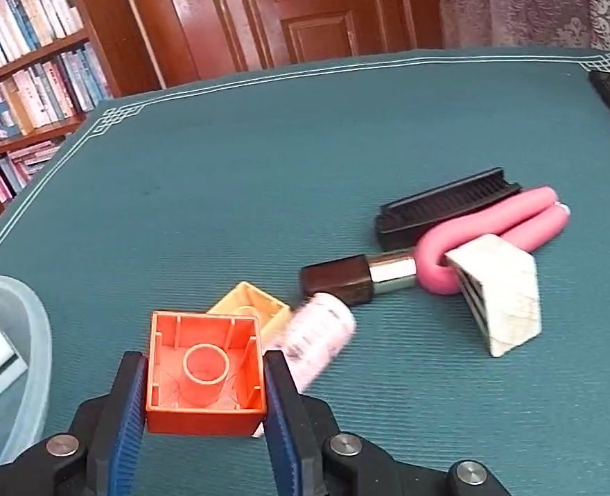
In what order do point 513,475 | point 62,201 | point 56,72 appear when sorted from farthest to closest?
point 56,72 → point 62,201 → point 513,475

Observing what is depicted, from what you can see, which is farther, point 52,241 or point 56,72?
point 56,72

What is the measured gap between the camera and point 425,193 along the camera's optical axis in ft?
0.83

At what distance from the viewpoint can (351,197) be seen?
29.1 cm

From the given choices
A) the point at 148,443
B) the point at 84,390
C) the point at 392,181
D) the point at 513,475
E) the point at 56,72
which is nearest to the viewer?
the point at 513,475

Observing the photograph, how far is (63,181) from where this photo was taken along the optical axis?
1.324 ft

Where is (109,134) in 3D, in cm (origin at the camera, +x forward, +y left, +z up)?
(47.7, 23.9, 14.5)

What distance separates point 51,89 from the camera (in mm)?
1077

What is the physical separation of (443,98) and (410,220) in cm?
20.8

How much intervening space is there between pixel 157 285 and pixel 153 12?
3.663ft

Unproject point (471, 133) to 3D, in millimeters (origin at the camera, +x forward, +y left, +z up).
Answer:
(327, -143, 92)

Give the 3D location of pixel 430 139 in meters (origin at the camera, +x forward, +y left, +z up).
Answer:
(0.330, -0.106, 0.086)

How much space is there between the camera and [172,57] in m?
1.15

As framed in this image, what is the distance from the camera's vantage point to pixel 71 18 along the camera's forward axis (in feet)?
3.04

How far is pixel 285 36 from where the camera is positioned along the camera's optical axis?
42.45 inches

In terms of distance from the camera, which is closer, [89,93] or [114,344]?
[114,344]

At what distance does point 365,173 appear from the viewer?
0.31m

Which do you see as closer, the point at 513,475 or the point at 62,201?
the point at 513,475

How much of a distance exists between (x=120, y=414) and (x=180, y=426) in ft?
0.08

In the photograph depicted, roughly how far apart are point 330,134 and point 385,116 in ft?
0.18

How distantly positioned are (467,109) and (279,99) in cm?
19.8

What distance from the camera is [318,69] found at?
1.605ft

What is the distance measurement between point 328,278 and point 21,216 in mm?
343
